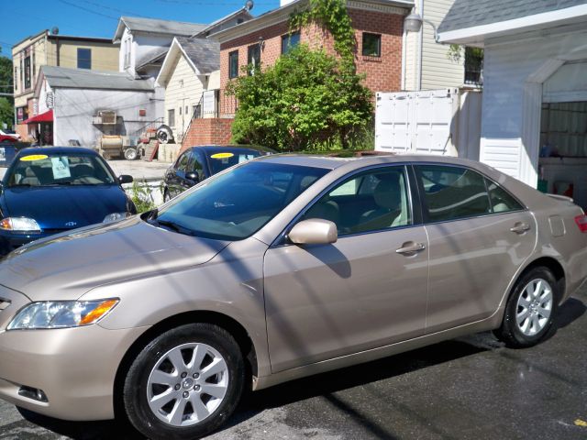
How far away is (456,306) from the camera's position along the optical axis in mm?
4789

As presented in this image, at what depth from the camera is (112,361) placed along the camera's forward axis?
3.48 meters

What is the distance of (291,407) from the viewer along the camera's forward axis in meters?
4.31

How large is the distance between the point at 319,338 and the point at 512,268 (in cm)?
182

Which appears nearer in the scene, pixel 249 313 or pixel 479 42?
pixel 249 313

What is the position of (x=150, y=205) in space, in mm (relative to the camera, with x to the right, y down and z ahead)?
(-2421, -241, 11359)

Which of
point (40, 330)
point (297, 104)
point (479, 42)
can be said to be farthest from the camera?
point (297, 104)

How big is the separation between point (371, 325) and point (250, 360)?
2.84 feet

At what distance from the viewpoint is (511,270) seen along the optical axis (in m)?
5.09

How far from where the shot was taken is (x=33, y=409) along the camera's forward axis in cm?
356

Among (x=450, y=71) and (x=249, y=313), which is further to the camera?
(x=450, y=71)

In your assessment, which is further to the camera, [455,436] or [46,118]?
[46,118]

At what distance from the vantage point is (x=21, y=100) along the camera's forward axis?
6091 centimetres

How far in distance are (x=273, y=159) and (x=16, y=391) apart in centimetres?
248

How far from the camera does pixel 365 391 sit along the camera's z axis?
457 cm

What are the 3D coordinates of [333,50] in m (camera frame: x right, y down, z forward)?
(1.20, -5.08, 20.11)

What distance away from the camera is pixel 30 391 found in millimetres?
3566

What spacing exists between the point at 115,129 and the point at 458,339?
38.1 metres

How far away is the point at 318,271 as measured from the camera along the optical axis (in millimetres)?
4109

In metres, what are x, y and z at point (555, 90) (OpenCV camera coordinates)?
(4.56, -2.26, 11.66)

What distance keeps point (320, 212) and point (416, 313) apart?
99cm

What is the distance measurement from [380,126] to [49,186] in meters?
10.1

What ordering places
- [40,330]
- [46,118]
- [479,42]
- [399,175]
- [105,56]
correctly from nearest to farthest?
[40,330] < [399,175] < [479,42] < [46,118] < [105,56]
